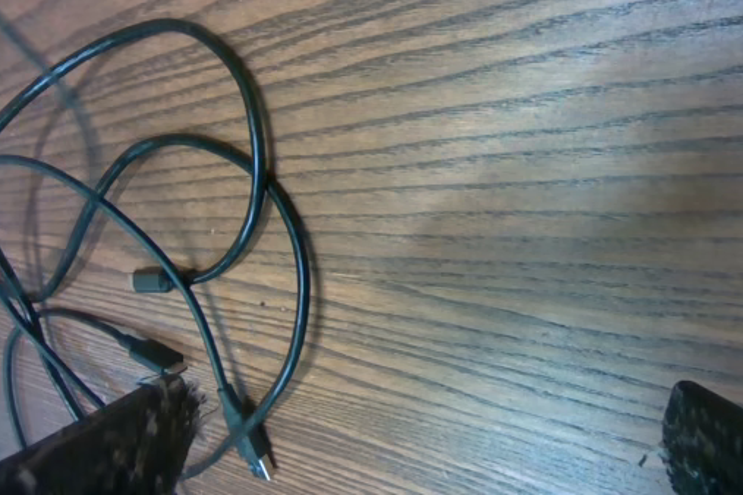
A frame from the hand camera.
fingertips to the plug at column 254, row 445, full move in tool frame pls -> Left by 8.5 cm, then down by 11.1 cm, then forward by 8.5 cm
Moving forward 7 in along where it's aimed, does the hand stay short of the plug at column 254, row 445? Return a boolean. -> False
